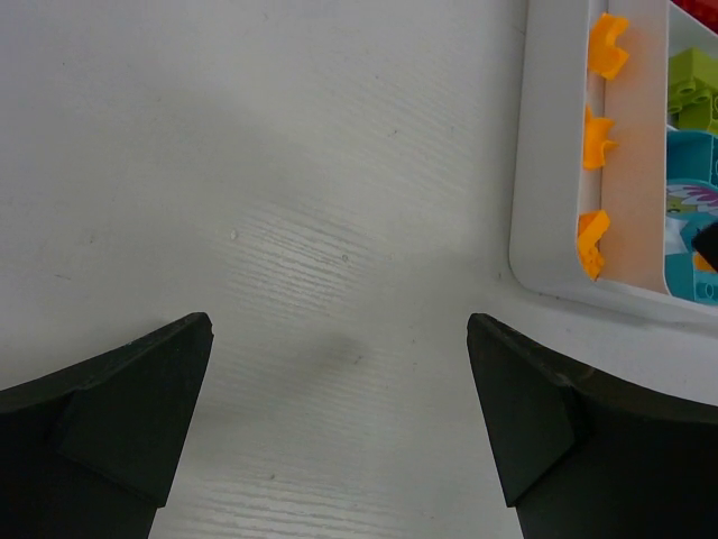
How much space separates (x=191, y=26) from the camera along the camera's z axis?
17.6 cm

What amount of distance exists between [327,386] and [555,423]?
11.5cm

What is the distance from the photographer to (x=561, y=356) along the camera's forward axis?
0.337 ft

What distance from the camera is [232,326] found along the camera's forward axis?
6.81 inches

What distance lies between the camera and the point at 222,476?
0.166 metres

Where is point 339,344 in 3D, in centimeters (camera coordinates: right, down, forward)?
(-1.0, 3.0, 19.1)

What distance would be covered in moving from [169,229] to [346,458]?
118 millimetres

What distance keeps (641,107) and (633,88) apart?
0.015 meters

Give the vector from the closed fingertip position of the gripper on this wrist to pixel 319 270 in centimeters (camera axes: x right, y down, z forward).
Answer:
(-1.3, -1.9, 4.1)

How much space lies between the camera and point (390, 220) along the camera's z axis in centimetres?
20.7

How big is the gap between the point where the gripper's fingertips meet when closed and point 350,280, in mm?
49

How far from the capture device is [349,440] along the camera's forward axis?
0.189 m

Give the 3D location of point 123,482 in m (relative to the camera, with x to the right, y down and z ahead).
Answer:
(-0.052, 0.046, 0.096)

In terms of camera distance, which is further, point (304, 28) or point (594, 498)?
point (304, 28)

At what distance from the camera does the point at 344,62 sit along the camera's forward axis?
20.5cm

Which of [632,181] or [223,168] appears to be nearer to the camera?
[223,168]

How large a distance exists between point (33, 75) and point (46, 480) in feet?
0.476

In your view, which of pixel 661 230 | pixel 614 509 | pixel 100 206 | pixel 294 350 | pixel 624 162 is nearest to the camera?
pixel 614 509

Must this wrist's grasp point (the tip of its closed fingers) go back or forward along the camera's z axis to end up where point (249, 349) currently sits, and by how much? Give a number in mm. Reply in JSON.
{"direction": "forward", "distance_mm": 25}

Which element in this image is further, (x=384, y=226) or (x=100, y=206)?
(x=384, y=226)

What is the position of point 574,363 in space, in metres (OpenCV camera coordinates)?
(0.048, 0.020, 0.099)

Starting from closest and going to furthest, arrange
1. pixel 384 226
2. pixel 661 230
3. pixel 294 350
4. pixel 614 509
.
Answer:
1. pixel 614 509
2. pixel 294 350
3. pixel 384 226
4. pixel 661 230

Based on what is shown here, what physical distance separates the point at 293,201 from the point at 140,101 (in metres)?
0.069

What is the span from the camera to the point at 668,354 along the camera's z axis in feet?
0.942

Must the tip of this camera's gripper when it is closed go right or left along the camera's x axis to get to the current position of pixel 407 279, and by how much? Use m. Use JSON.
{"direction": "right", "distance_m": 0.028}

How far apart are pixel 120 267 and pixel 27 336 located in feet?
0.118

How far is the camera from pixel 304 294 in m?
0.186
